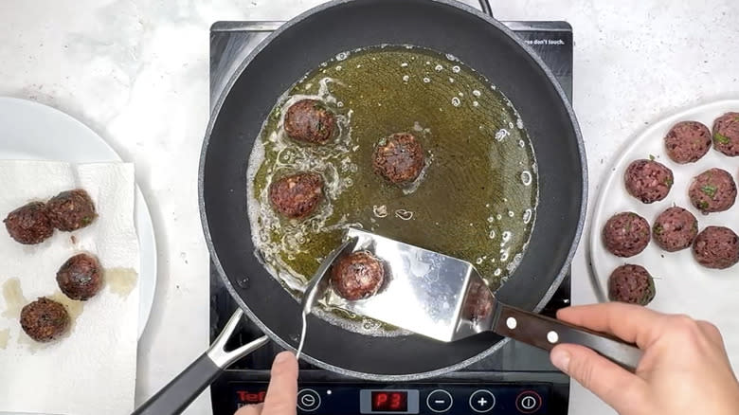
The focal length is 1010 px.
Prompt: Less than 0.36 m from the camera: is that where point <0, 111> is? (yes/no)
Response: No

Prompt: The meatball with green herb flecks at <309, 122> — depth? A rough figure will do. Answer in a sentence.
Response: From the viewpoint of this photo, the meatball with green herb flecks at <309, 122> is 0.78 m away.

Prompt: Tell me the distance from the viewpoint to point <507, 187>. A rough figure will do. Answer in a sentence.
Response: The depth of point <507, 187> is 0.81 m.

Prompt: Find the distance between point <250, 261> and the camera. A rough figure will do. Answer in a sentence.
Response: Along the camera's viewing axis, point <250, 261> is 0.80 m out.

